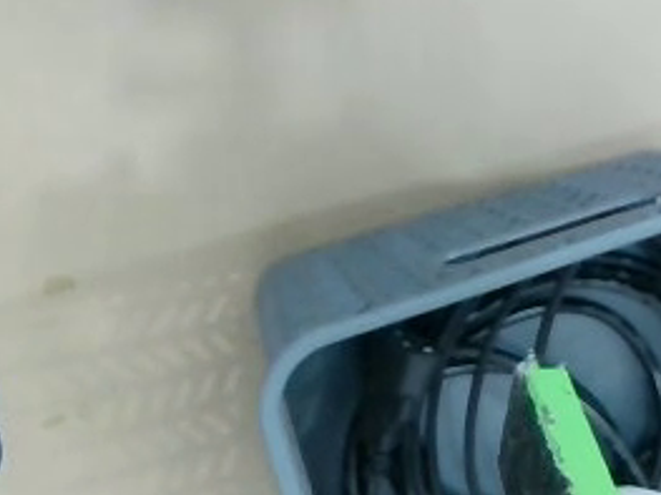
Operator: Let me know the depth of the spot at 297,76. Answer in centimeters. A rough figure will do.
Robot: 36 cm
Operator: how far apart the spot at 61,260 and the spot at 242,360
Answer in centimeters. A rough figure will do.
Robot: 8 cm
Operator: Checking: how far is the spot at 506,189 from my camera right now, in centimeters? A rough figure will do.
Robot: 38 cm
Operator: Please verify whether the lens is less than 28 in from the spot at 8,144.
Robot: yes
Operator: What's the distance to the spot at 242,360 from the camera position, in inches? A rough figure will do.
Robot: 15 in
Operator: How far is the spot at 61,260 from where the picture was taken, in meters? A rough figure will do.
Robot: 0.36 m
